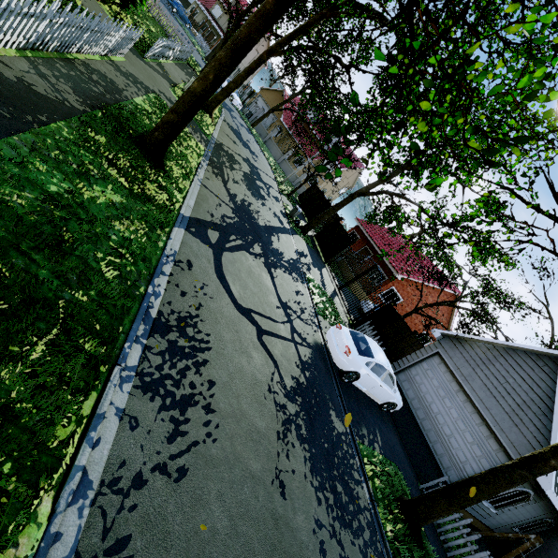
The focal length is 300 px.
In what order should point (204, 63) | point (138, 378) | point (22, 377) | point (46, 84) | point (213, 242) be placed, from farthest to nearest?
1. point (204, 63)
2. point (213, 242)
3. point (46, 84)
4. point (138, 378)
5. point (22, 377)

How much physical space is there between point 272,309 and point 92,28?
8.59 meters

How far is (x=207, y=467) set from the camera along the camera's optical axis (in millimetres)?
4038

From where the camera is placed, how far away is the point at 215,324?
20.0ft

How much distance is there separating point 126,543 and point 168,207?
6.27 m

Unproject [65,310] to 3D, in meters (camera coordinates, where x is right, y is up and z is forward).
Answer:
(-2.57, -0.37, 3.55)

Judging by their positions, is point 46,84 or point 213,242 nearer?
point 46,84

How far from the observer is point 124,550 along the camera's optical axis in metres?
2.80

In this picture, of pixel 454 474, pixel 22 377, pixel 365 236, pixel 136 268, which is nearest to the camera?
pixel 22 377

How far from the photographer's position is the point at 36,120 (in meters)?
4.88

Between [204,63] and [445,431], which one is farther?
[204,63]

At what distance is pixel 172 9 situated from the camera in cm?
3956

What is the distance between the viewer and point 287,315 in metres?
9.87

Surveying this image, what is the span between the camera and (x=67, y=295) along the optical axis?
3689 millimetres

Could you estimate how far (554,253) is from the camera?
7.65 m

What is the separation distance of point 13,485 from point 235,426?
2983mm

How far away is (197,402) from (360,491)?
206 inches

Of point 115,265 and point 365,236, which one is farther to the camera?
point 365,236

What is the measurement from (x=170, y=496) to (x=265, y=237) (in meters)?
10.6

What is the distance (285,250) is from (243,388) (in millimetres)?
9704

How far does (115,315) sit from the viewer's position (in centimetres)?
418

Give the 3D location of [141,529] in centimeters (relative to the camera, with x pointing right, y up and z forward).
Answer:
(-137, -249, 301)

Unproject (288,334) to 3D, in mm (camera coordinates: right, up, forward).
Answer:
(284, -1651, 8981)
